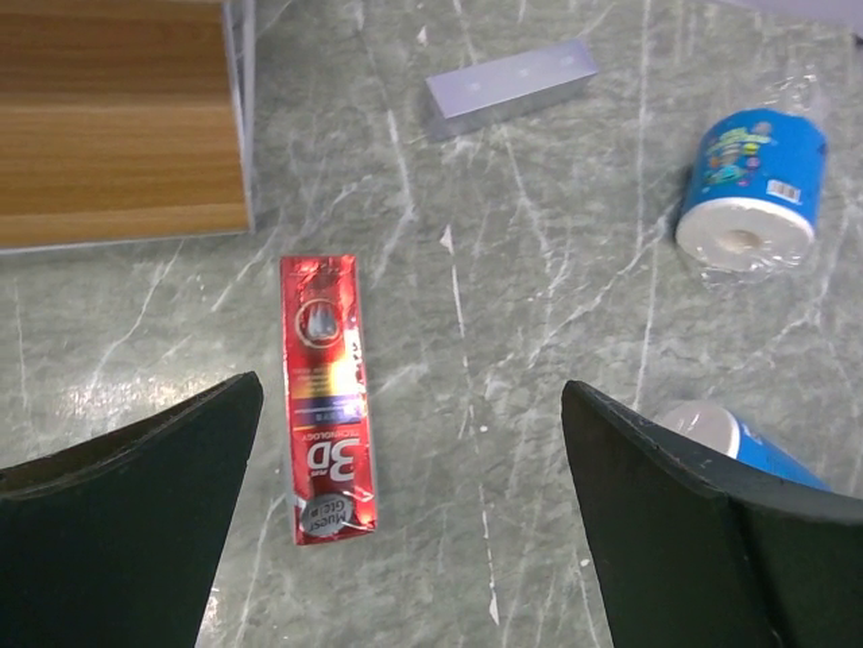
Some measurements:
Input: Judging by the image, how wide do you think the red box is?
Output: 5.5 cm
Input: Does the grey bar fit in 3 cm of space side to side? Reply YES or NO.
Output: NO
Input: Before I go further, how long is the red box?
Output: 19.4 cm
